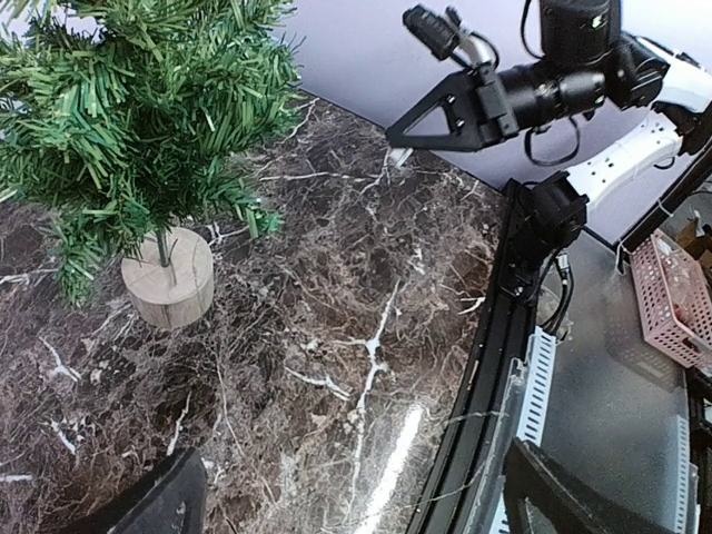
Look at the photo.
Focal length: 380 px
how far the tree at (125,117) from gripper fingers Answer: The fingertips are 17.8 cm from the tree at (125,117).
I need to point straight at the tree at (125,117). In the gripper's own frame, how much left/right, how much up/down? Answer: The sideways and vertical offset from the gripper's axis to the tree at (125,117) is 11.0 cm left and 9.1 cm up.
